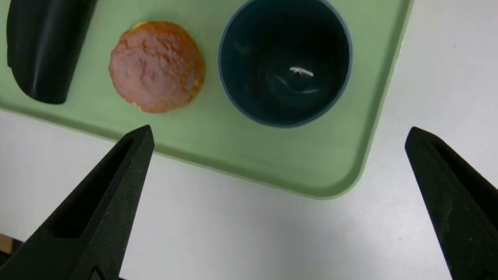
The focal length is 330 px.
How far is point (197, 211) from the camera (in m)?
0.312
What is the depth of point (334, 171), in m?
0.277
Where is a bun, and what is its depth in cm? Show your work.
Position in the image: (156, 66)
Edges: (110, 78), (201, 54)
Size in the image = √((201 - 110)² + (78 - 54)²) = 94 px
Physical size ≈ 7.3 cm
Distance = focal length · physical size / size in the image = 330 · 7.3 / 94 = 25.6 cm
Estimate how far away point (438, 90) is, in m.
0.253
